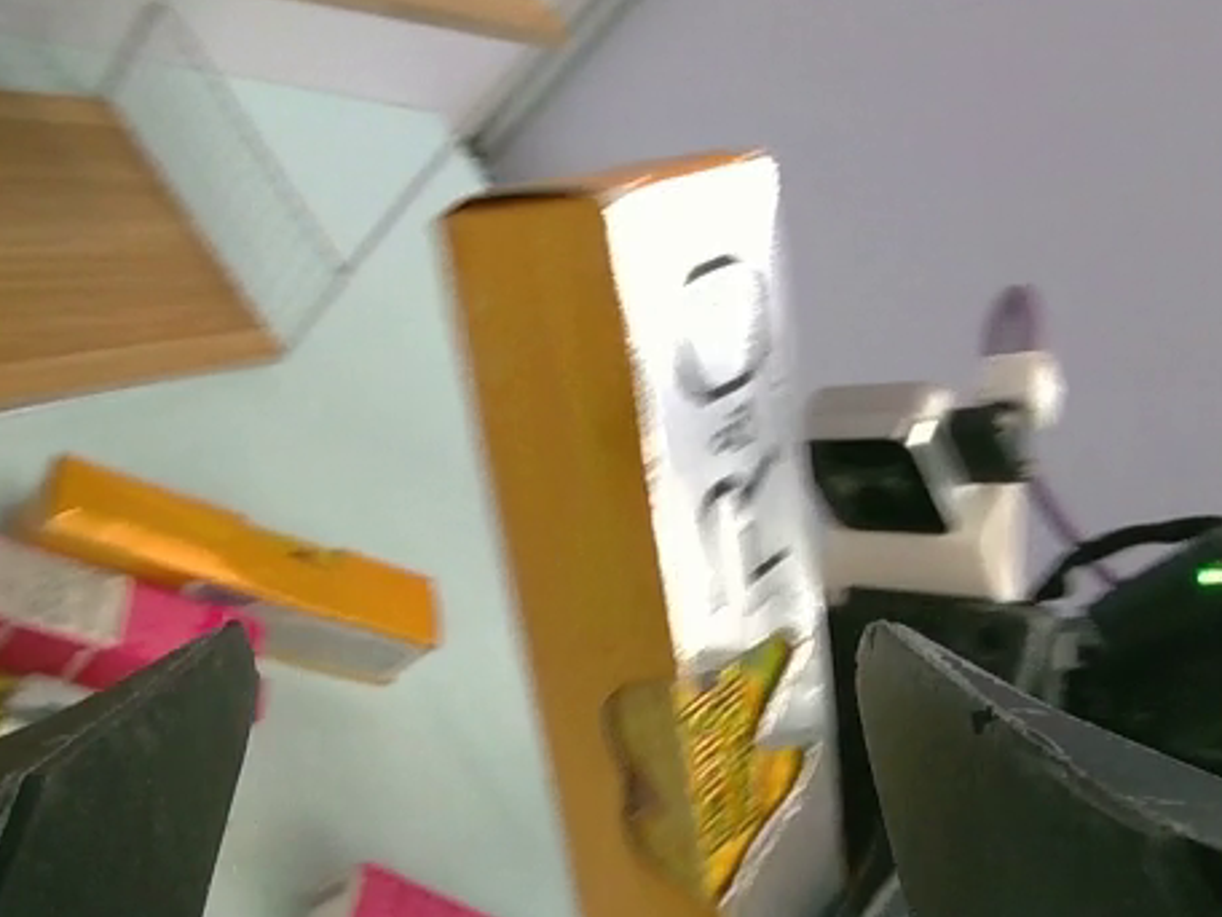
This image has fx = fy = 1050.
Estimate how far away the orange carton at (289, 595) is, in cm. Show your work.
True span: about 18.8 cm
Opposite edges: (28, 507), (434, 645)
Apparent span = sqrt((434 - 28)^2 + (645 - 507)^2) = 429 px
Depth = focal length * true span / apparent span = 1050 * 18.8 / 429 = 46.0 cm
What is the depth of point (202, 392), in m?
0.56
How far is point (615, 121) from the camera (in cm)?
92.9
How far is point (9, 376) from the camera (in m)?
0.47
